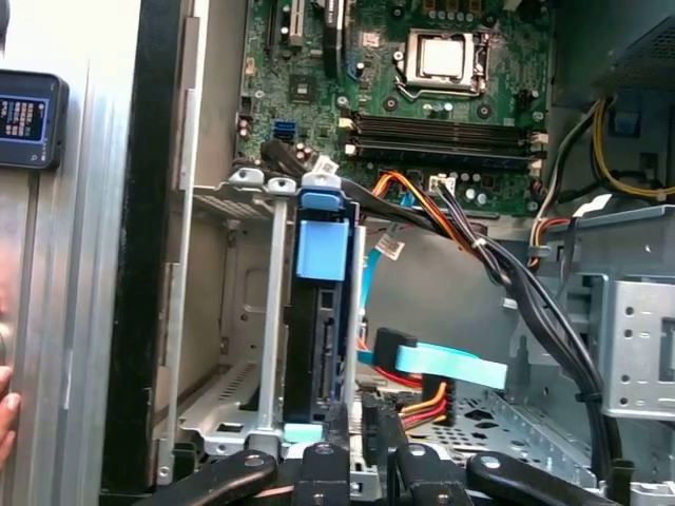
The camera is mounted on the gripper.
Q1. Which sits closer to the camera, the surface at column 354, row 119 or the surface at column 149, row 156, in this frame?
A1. the surface at column 149, row 156

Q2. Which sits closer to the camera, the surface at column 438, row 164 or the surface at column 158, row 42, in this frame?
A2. the surface at column 158, row 42

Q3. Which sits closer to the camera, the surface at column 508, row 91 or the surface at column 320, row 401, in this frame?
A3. the surface at column 320, row 401

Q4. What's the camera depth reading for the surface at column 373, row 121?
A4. 324 millimetres

